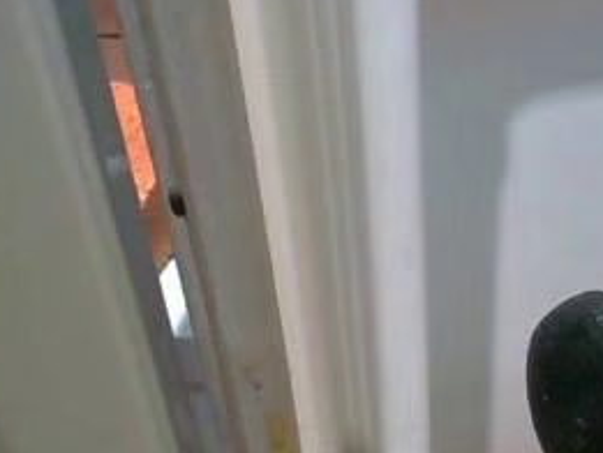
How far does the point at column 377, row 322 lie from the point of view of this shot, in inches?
It's about 8.9 in away.

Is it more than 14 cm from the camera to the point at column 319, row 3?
Yes.

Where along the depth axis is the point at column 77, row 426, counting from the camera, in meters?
About 0.386 m from the camera.

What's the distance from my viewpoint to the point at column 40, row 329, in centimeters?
I'd say 35.6 cm.

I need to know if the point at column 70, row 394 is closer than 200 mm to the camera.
No.

